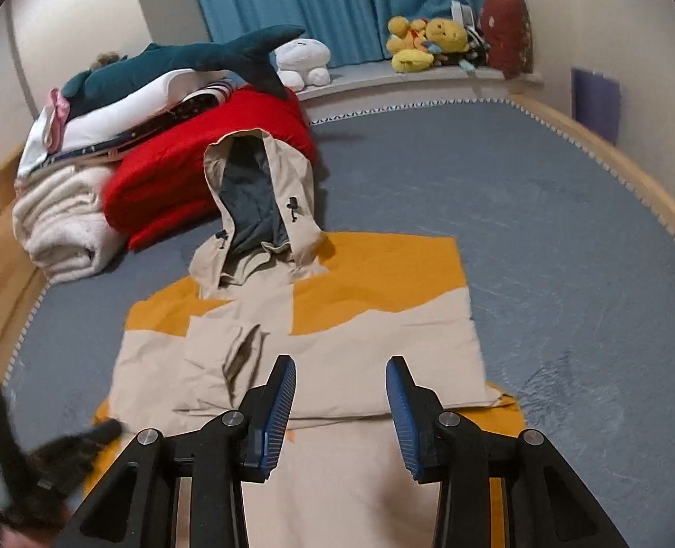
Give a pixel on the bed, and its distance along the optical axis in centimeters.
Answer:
[551, 249], 37.7 centimeters

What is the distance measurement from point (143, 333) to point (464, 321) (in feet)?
1.60

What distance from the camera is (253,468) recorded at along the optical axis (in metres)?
0.07

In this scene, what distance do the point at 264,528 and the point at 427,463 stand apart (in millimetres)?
260

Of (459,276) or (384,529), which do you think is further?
(459,276)

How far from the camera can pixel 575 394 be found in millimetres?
228

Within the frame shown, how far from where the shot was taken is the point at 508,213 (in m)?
0.46

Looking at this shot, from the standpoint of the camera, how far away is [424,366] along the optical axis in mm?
296

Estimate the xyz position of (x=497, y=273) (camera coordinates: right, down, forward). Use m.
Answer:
(0.228, -0.003, 0.375)

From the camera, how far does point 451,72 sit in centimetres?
84.7

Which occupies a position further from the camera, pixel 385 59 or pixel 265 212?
pixel 385 59

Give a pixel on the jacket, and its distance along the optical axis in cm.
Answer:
(337, 353), 34.1 cm

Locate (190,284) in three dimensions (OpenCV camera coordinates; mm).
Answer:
(-275, 18, 499)

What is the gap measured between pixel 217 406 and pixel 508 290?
0.41 meters

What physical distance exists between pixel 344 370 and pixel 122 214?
673 mm

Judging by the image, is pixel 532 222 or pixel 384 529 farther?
pixel 532 222

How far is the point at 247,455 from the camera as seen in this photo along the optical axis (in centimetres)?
6.8

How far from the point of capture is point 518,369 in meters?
0.28

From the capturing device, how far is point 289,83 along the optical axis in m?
0.92

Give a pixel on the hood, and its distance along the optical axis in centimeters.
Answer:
(261, 206), 51.2 centimeters
